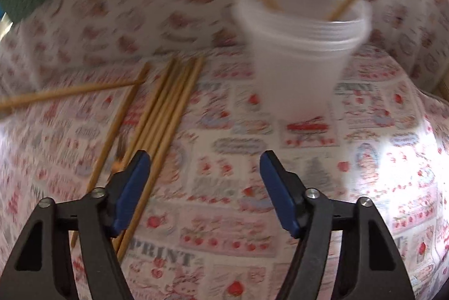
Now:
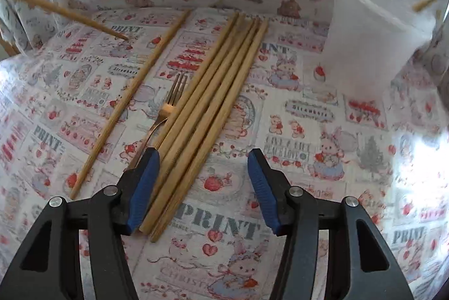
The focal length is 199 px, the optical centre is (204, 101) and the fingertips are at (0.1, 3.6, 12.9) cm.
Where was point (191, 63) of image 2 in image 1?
[135, 118]
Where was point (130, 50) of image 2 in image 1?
[90, 111]
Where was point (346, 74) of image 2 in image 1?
[279, 99]
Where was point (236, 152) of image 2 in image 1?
[170, 195]
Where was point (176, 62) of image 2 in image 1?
[124, 119]
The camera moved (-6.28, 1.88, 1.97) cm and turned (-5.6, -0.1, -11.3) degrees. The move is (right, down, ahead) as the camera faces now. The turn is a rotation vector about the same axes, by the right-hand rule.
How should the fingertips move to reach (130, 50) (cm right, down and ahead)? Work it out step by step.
In image 1: (90, 111)
Lens distortion: too large to triangulate
Depth ≈ 20.6 cm
Right of the camera ≈ -8.4 cm
Down from the camera ≈ -5.7 cm
Offset = (right, down, depth) − fingertips = (-8.4, -5.7, 20.6) − (0.1, 3.6, 12.9) = (-8.5, -9.3, 7.7) cm
Between the fingers? no
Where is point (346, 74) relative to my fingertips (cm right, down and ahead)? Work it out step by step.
In image 1: (279, 99)
Lens distortion: too large to triangulate
Depth ≈ 13.8 cm
Right of the camera ≈ 12.2 cm
Down from the camera ≈ -2.3 cm
Offset = (right, down, depth) − fingertips = (12.2, -2.3, 13.8) − (0.1, 3.6, 12.9) = (12.1, -5.9, 0.9) cm
Between the fingers? no
